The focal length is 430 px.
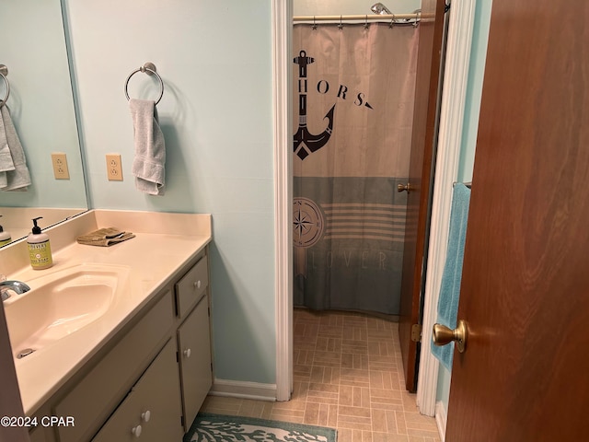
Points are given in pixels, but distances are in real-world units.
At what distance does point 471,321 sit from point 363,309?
6.90 feet

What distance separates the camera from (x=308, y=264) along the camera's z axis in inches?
113

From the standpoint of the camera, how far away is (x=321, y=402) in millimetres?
2066

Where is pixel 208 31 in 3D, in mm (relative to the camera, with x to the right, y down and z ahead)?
(-340, -748, 1690)

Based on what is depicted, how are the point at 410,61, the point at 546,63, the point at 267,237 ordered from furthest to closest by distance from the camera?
the point at 410,61 > the point at 267,237 > the point at 546,63

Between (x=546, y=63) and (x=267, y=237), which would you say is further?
(x=267, y=237)

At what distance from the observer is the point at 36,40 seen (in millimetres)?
1612

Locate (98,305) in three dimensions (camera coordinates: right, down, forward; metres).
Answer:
(-0.66, 0.28, 1.43)

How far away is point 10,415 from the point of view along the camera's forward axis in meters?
0.47

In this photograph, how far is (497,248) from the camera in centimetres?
73

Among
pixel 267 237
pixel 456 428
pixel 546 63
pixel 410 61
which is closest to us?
pixel 546 63

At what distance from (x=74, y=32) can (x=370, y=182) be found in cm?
174

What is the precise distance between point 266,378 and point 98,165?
126 cm

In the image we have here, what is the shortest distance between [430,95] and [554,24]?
1280 millimetres

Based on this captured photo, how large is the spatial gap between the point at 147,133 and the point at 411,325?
1.48 m

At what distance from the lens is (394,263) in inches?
109

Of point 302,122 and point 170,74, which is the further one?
point 302,122

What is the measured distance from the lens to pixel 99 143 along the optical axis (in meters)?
1.87

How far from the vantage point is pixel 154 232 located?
6.37 ft

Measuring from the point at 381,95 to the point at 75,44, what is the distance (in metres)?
1.60

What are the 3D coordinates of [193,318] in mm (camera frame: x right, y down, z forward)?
(-414, 399, 1754)

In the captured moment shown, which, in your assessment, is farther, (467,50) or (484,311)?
(467,50)

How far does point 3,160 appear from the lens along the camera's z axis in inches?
58.5
